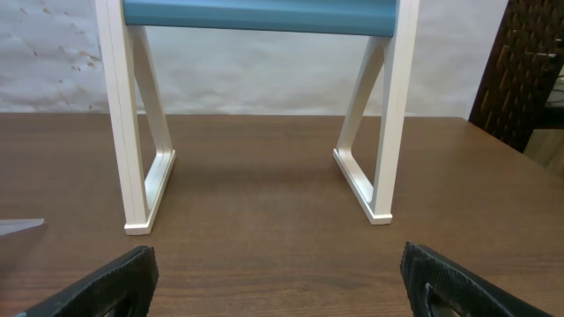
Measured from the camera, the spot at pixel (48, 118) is 0.55 metres away.
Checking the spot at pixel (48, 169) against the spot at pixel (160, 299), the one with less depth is the spot at pixel (160, 299).
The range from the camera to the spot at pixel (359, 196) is 0.39 metres.
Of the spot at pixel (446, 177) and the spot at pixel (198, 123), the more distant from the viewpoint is the spot at pixel (198, 123).
